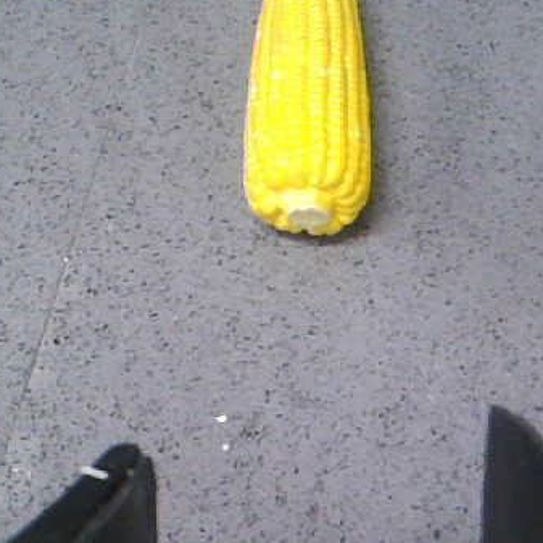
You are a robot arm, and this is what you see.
- Please estimate how far the cob lies ahead of the gripper tips along its pointing axis. (Unit: cm) Just the number.
= 21.4
- For this frame, decide whether the end effector is aligned with the cob to within 1cm. Write 1 for yes and 0 for no.
= 0
